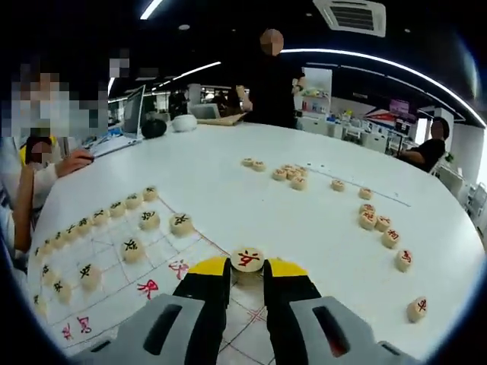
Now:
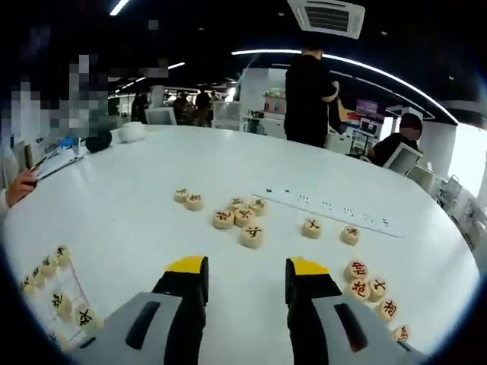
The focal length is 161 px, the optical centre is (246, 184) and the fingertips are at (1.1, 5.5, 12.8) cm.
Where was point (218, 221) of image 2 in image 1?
[276, 175]
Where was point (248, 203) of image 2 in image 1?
[295, 168]
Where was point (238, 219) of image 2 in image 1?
[289, 175]
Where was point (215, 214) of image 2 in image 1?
[274, 171]
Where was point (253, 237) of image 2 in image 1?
[300, 183]
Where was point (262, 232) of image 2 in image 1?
[306, 181]
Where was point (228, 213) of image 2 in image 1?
[283, 171]
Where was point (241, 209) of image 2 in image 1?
[291, 170]
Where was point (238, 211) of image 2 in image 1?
[289, 171]
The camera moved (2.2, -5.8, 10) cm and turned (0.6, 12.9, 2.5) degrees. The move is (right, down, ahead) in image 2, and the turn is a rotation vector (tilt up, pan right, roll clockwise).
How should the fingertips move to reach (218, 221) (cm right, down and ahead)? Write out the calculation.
In image 1: (276, 175)
Lens distortion: small
Without the rotation = (276, 175) rotated by (-0.6, -12.9, -2.5) degrees = (239, 176)
Disparity in y = 176 - 221 = -45 px
Pixels from centre = 176 - 184 = -8 px
Depth = (focal length * move down - pixels from centre * move ahead) / disparity = (161 * (-5.8) - (-8) * 10) / (-45) = (-933.8 - (-80)) / (-45) = -853.8 / (-45) = 19.0 cm
Right of the camera ≈ -3.4 cm
Down from the camera ≈ 4.6 cm
From the fingertips = (right, down, depth) - fingertips = (-3.4, 4.6, 19.0) - (1.1, 5.5, 12.8) = (-4.5, -0.9, 6.2) cm
Between the fingers? no
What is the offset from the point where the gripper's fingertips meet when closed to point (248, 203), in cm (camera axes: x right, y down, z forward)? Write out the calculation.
In image 1: (295, 168)
Lens distortion: small
Without the rotation = (295, 168) rotated by (-0.6, -12.9, -2.5) degrees = (257, 169)
Disparity in y = 169 - 203 = -34 px
Pixels from centre = 169 - 184 = -15 px
Depth = (focal length * move down - pixels from centre * move ahead) / disparity = (161 * (-5.8) - (-15) * 10) / (-34) = (-933.8 - (-150)) / (-34) = -783.8 / (-34) = 23.1 cm
Right of the camera = (x - centre x) * depth / focal length = (248 - 246) * 23.1 / 161 = 0.3 cm
Down from the camera = (y - centre y) * depth / focal length = (203 - 184) * 23.1 / 161 = 2.7 cm
From the fingertips = (right, down, depth) - fingertips = (0.3, 2.7, 23.1) - (1.1, 5.5, 12.8) = (-0.8, -2.8, 10.3) cm
Between the fingers? no
